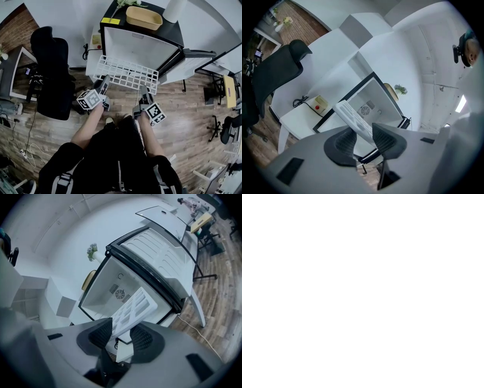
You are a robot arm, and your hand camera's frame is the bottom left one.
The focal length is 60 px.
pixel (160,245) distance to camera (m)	0.258
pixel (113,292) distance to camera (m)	0.494
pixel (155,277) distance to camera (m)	0.193
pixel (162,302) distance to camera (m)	0.251
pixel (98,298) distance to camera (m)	0.495
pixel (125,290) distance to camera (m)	0.472
